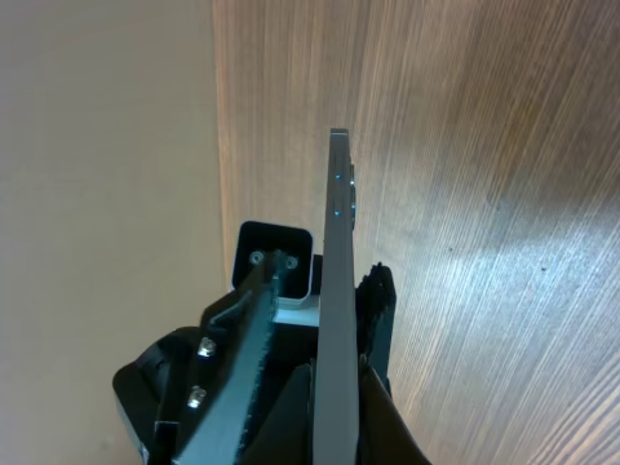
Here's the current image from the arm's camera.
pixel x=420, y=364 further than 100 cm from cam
no
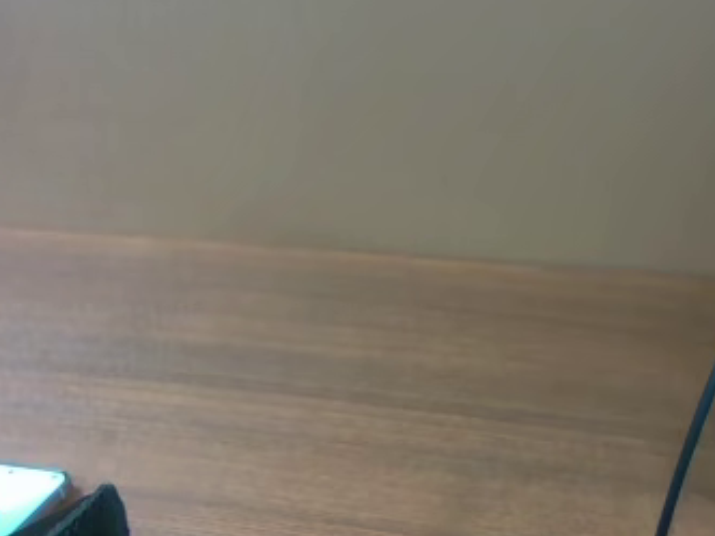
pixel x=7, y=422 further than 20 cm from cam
yes
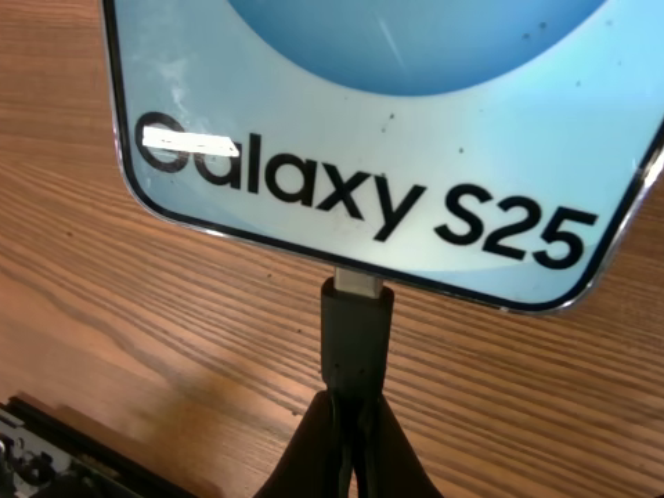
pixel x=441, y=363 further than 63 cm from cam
no
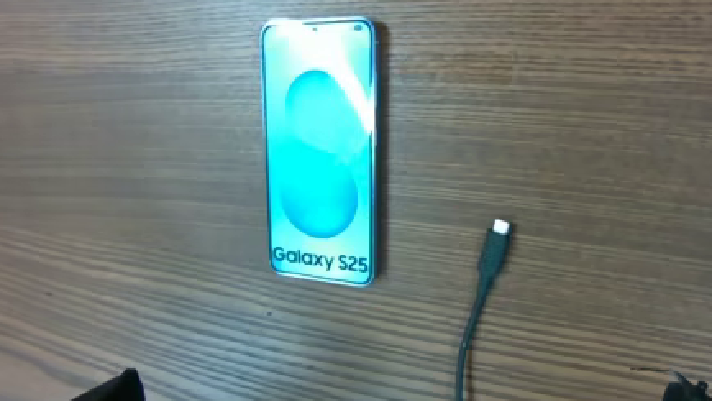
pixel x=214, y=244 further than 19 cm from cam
yes
